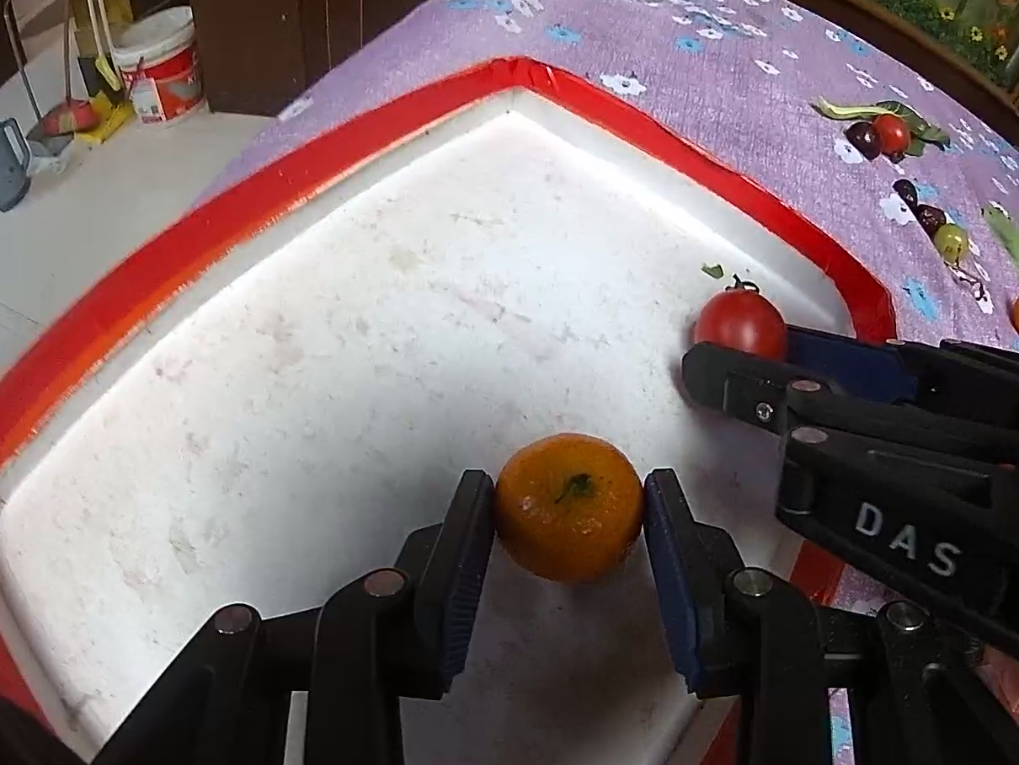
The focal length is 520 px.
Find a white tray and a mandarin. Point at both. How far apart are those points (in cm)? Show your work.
White tray: pixel (297, 320), depth ≈ 14.5 cm
Mandarin: pixel (568, 507), depth ≈ 10.4 cm
Offset in the image plane ≈ 9.3 cm
Depth offset = 14.5 - 10.4 = 4.1 cm
Straight-line distance = √(offset in the image plane² + depth offset²) = √(9.3² + 4.1²) = 10.2 cm
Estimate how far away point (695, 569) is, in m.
0.081
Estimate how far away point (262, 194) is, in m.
0.140
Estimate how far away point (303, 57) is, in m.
1.127
